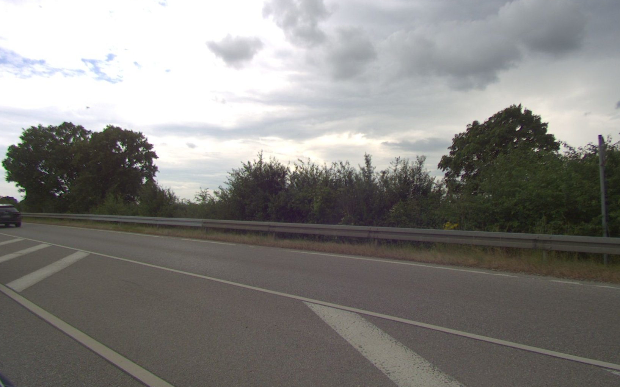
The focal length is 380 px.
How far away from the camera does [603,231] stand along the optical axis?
8.51 m

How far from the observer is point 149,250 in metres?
11.4

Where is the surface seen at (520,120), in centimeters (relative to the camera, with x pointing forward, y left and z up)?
(2898, -1583, 539)

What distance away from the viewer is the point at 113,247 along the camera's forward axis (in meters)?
12.4

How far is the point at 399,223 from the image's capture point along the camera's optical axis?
11.6 metres

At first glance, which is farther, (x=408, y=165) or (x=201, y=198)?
(x=201, y=198)

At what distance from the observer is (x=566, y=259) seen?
825cm

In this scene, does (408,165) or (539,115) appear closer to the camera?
(408,165)

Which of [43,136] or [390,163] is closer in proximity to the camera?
[390,163]

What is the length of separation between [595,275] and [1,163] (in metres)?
46.5

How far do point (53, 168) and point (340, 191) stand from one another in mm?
34037

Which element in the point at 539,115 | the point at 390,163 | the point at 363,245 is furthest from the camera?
the point at 539,115

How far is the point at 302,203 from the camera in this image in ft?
47.8

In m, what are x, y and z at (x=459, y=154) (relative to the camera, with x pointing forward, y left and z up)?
(30.23, -11.76, 2.99)

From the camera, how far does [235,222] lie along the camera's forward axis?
16.7 metres

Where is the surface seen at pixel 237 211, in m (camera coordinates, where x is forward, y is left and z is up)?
(16.83, 3.24, -0.80)

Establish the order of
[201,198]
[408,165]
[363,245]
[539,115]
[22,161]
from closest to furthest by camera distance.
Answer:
[363,245]
[408,165]
[201,198]
[539,115]
[22,161]

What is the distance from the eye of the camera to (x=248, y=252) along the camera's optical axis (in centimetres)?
1082

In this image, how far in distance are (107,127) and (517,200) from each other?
36.8 m

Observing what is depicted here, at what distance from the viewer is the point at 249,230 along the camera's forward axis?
44.6ft

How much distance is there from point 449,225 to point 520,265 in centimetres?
286

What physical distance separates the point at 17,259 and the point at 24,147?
34.7 meters

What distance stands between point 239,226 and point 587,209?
1046 cm
